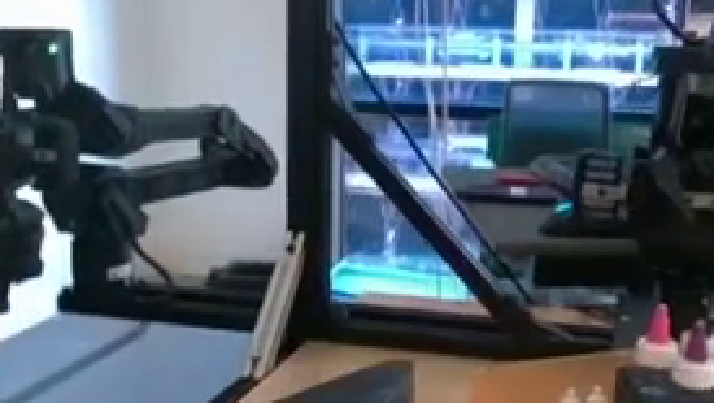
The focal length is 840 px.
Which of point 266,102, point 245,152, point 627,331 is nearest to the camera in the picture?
point 627,331

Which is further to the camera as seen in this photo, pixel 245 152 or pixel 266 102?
pixel 266 102

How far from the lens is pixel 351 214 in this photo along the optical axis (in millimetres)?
867

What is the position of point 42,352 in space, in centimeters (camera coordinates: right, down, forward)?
(-113.1, 55.1, 315.2)

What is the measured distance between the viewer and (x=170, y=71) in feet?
11.48

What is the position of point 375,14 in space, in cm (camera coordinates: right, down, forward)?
(8.8, -79.1, 363.7)

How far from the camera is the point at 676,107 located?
59.8 cm

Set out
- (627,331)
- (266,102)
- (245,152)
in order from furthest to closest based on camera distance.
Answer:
(266,102)
(245,152)
(627,331)

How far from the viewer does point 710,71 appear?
598mm

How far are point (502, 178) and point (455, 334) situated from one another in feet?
1.97

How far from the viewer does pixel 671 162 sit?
1.895ft

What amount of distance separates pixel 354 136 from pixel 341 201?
0.07 m

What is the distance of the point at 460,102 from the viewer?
3596 mm

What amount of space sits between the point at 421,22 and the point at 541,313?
2811 millimetres

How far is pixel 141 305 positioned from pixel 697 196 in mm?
575

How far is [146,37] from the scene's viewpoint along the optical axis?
3433mm

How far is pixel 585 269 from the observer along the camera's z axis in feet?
3.18

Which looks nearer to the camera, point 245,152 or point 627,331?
point 627,331

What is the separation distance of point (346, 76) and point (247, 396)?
30.7 centimetres

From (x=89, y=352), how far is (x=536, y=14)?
217.2 centimetres

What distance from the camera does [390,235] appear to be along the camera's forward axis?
896mm

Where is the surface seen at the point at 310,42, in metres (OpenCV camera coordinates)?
(-0.040, -0.142, 0.778)
